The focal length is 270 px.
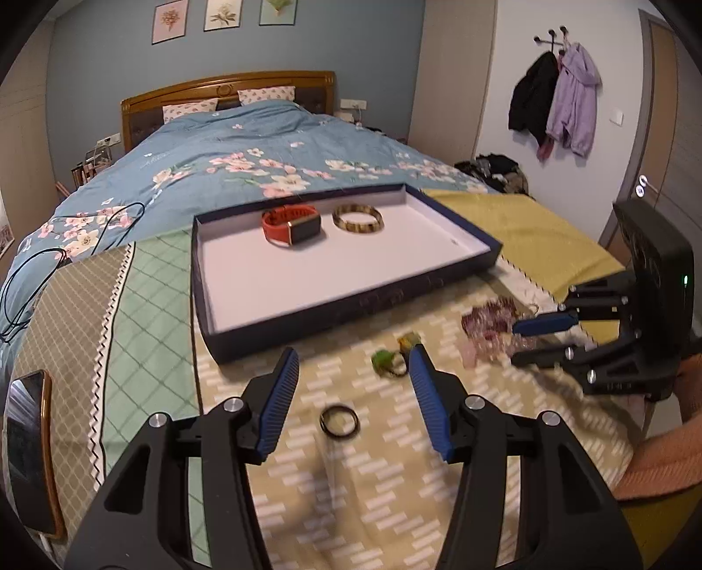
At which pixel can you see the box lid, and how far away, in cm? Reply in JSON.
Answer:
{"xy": [351, 303], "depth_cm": 19.0}

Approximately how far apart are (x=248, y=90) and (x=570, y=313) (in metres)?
2.24

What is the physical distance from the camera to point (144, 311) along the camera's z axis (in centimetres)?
18.6

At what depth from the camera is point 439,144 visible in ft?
7.00

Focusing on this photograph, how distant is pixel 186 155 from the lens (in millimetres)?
721

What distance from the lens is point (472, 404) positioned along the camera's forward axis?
0.242 ft

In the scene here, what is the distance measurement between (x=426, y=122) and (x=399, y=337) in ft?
8.63

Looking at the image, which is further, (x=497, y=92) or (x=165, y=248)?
(x=497, y=92)

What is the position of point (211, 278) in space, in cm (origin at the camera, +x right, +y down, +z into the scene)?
(-13.4, -0.5, 22.9)

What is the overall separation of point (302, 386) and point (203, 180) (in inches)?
22.52

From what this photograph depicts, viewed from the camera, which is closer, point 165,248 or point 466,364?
point 466,364

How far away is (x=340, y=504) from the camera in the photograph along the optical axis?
4.14 inches

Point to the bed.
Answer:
[263,145]

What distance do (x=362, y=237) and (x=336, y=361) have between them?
0.539 feet

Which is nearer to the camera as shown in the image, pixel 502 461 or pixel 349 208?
pixel 502 461

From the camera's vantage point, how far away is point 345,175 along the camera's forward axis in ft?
2.47

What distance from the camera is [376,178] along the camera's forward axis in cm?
74.3

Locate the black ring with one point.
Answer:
[339, 422]

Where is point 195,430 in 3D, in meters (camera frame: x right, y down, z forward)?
(-0.050, 0.047, 0.065)

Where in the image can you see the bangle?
[358,219]

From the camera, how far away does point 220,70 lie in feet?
4.72

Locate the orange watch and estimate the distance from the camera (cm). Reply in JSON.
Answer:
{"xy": [292, 224], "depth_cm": 26.5}
